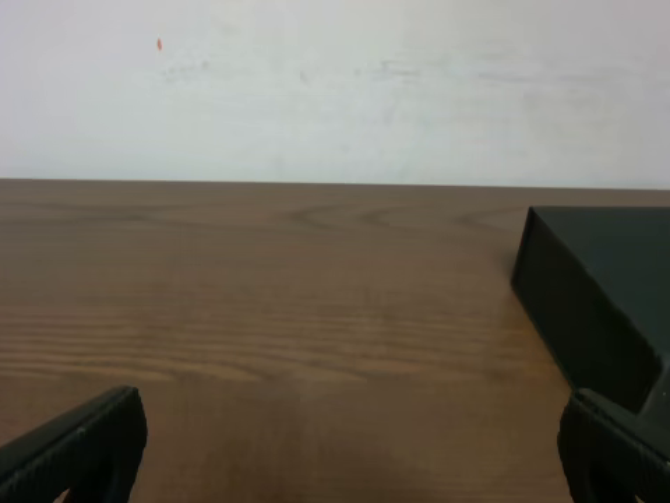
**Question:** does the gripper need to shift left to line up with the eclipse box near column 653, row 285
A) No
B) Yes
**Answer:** A) No

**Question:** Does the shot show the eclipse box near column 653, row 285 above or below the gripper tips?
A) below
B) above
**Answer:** B) above

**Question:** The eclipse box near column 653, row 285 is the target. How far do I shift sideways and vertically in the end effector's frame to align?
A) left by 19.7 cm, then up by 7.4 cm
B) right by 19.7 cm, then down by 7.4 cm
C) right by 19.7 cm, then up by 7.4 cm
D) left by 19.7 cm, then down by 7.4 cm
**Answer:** B) right by 19.7 cm, then down by 7.4 cm

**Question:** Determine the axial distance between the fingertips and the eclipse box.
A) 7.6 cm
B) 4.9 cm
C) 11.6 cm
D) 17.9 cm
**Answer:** D) 17.9 cm

